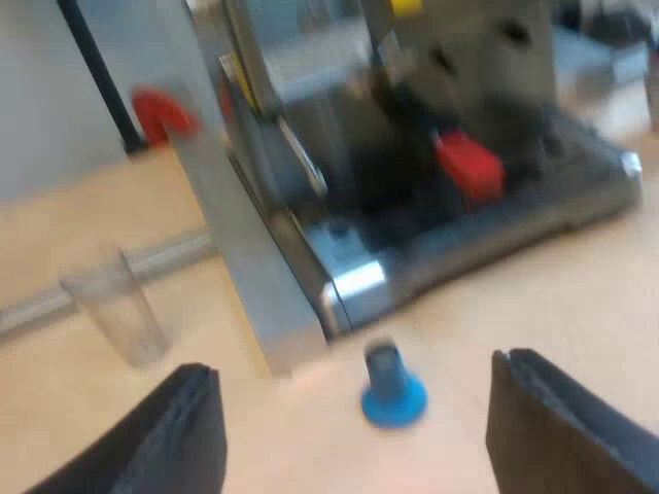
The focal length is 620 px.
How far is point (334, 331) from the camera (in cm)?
52.4
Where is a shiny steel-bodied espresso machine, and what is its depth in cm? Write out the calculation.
Pixel: (344, 189)
Edges: (242, 185), (551, 45)
Size in pixels = √((551 - 242)² + (185 - 45)²) = 339 px
Physical size ≈ 31.9 cm
Distance = focal length × physical size / size in pixels = 620 × 31.9 / 339 = 58.3 cm
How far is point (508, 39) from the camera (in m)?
0.564
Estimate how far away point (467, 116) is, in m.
0.610
